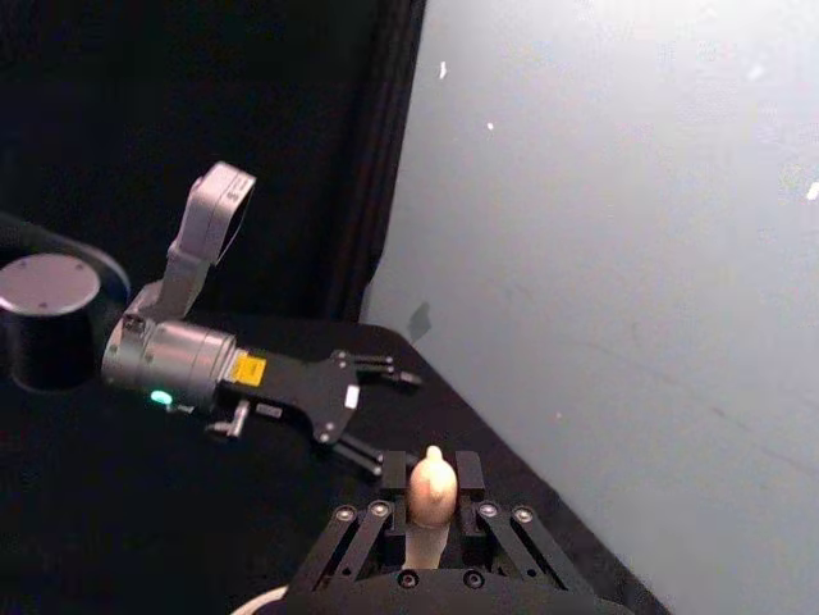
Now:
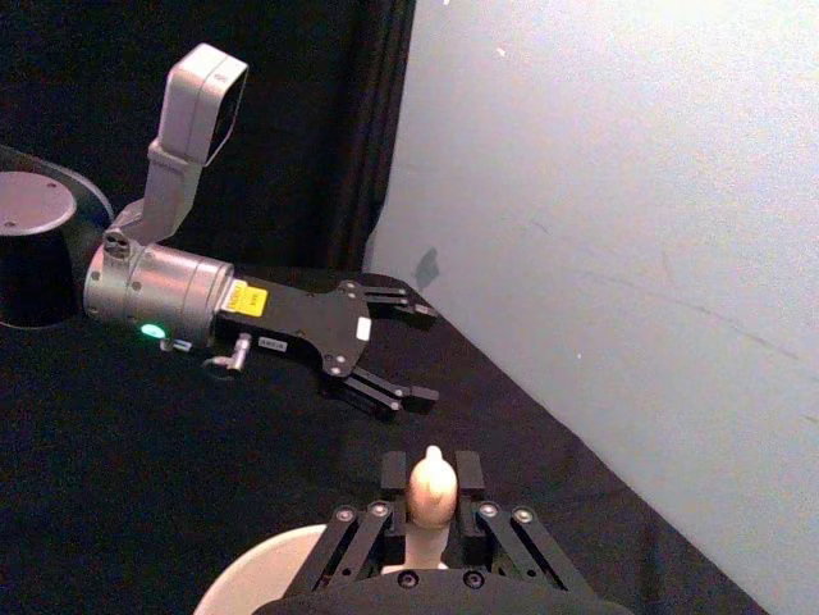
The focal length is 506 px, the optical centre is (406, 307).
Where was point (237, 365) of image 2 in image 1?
[236, 432]
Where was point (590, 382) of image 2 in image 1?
[569, 441]
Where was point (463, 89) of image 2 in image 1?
[456, 157]
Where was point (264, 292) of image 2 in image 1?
[262, 362]
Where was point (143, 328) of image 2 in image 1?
[153, 394]
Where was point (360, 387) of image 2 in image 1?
[346, 453]
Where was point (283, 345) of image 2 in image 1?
[278, 411]
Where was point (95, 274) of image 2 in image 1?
[113, 347]
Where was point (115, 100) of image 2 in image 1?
[132, 161]
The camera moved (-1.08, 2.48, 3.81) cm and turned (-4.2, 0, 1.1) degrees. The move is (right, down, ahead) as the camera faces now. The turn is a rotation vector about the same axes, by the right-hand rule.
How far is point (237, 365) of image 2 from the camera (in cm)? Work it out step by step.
Same point in image 1: (236, 432)
Lens distortion: small
Corrected for the turn = (236, 432) rotated by (4.2, 0, -1.1) degrees = (241, 396)
Parallax in y = 396 - 365 = 31 px
Pixels from centre = 396 - 307 = 89 px
Depth = (focal length × move down - pixels from centre × move ahead) / parallax = (506 × 2.48 - 89 × 3.81) / 31 = (1254.88 - 339.09) / 31 = 915.79 / 31 = 29.5 cm
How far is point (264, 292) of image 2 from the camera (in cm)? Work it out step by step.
Same point in image 1: (262, 362)
Lens distortion: small
Corrected for the turn = (262, 362) rotated by (4.2, 0, -1.1) degrees = (264, 327)
Parallax in y = 327 - 292 = 35 px
Pixels from centre = 327 - 307 = 20 px
Depth = (focal length × move down - pixels from centre × move ahead) / parallax = (506 × 2.48 - 20 × 3.81) / 35 = (1254.88 - 76.2) / 35 = 1178.68 / 35 = 33.7 cm
